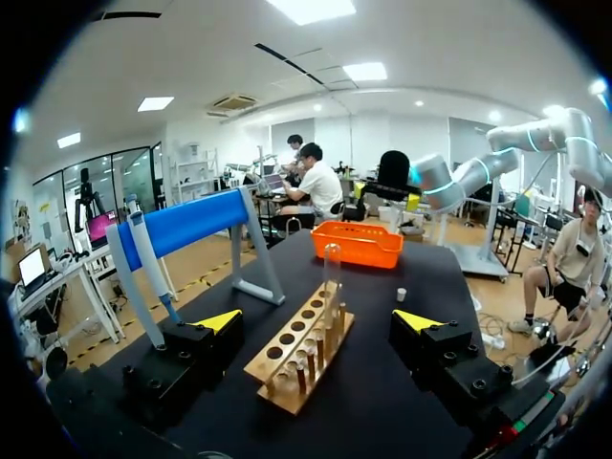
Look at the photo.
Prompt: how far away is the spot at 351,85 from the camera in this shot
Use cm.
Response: About 294.3 centimeters from the camera.

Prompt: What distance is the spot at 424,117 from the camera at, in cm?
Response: Looks like 388.6 centimeters.

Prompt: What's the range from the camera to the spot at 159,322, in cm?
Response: Roughly 35.9 centimeters.

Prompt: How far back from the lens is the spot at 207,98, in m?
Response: Roughly 2.714 meters from the viewpoint.

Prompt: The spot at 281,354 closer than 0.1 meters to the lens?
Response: nope

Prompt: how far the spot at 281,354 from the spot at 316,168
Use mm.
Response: Around 1992 millimeters, point to point.

